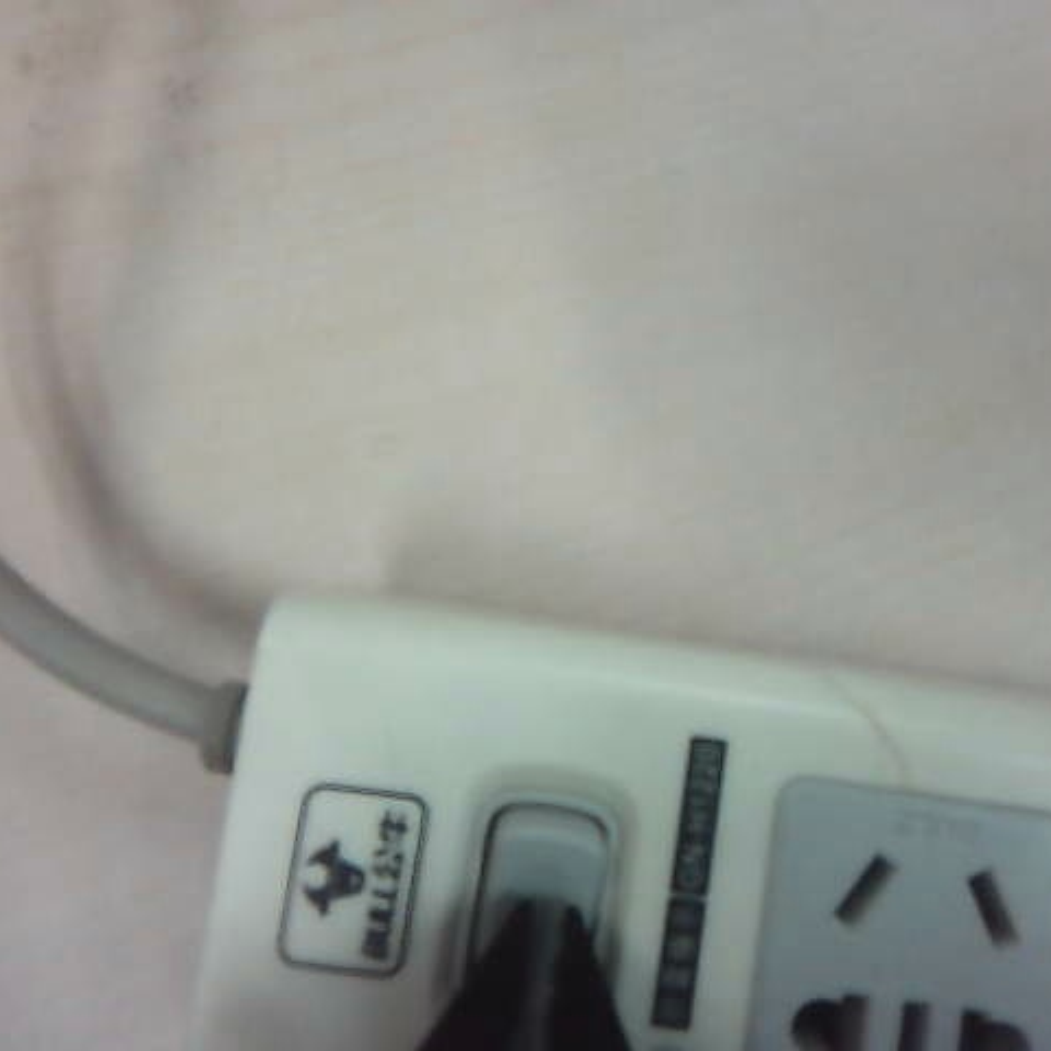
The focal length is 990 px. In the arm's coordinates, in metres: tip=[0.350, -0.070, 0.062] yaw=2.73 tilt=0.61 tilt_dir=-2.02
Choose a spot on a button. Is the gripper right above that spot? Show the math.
Button: at (541, 879)
Spot straight below the gripper: (563, 847)
Error right in the image ≈ -0.001 m
Error up in the image ≈ 0.005 m (as if seen from straight overhead; perspective puts the point's pixel below the landing spot)
Image right, in the arm's axes = (cos(yaw), sin(yaw)) = (cos(2.73), sin(2.73)) = (-0.916, 0.400)
Image up, in the arm's axes = (-sin(yaw), cos(yaw)) = (-0.400, -0.916)
Move = error right × image right + error up × image up = -0.001 × (-0.916, 0.400) + 0.005 × (-0.400, -0.916) = (-0.001, -0.005) m
Target = tip + move = (0.350, -0.070) + (-0.001, -0.005) = (0.349, -0.075) m
Distance to move = √((-0.001)² + (-0.005)²) = 0.005 m
Lined up (within 0.02 m)? 0.005 < 0.02, so yes
